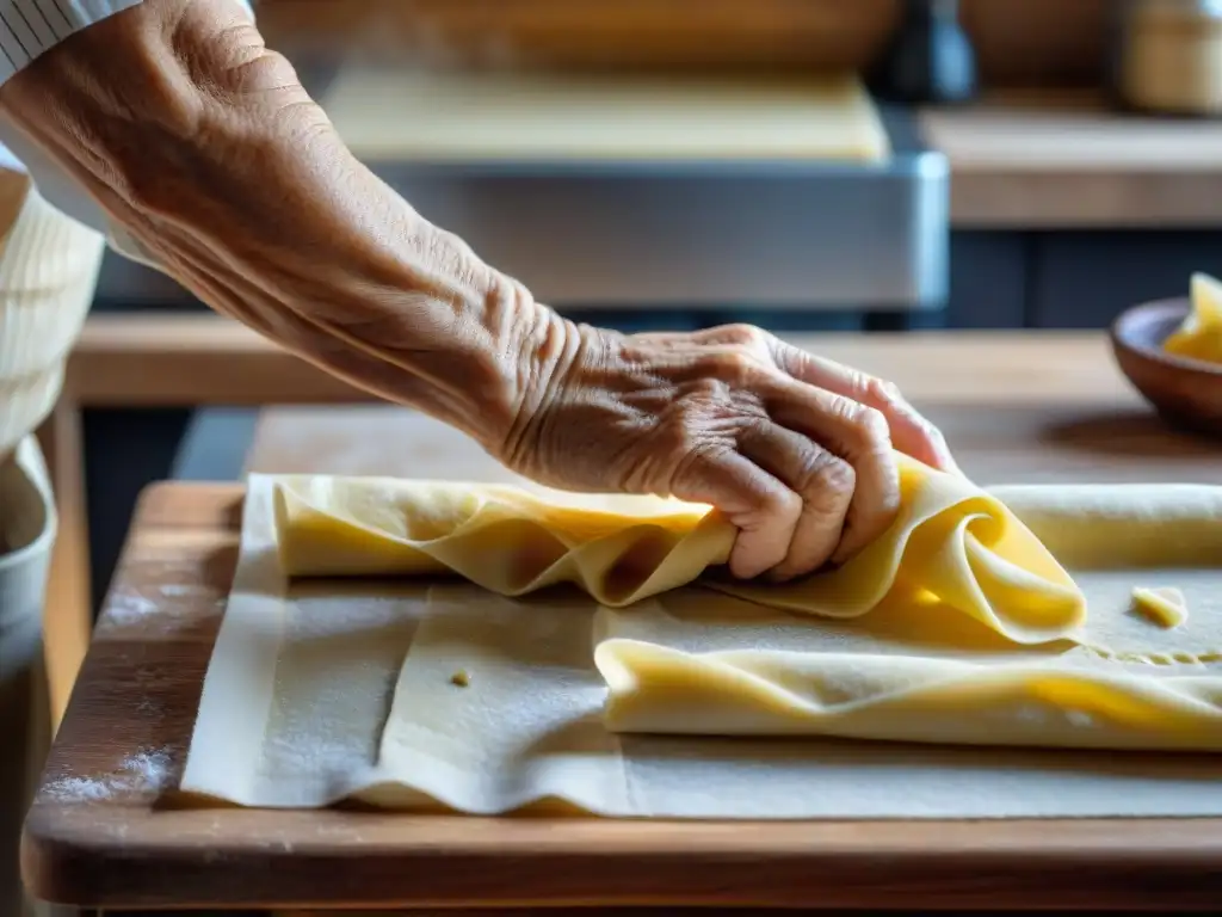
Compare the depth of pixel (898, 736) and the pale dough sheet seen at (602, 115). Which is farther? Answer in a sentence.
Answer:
Of pixel (898, 736) and the pale dough sheet seen at (602, 115), the more remote from the camera is the pale dough sheet seen at (602, 115).
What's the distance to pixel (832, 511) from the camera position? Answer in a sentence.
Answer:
The camera sees pixel (832, 511) at a depth of 85.5 centimeters.
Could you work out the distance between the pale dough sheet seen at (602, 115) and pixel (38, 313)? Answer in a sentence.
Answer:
A string stretched from the pale dough sheet seen at (602, 115) to pixel (38, 313) would measure 59.1 centimeters.
